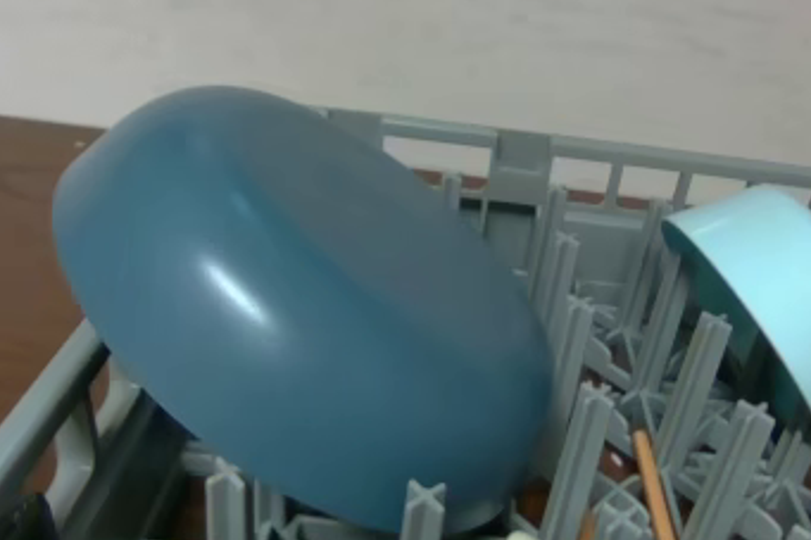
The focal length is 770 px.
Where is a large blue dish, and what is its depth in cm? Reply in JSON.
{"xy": [305, 308], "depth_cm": 21.1}
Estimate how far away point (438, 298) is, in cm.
25.6
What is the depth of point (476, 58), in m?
0.553
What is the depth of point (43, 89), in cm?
59.2
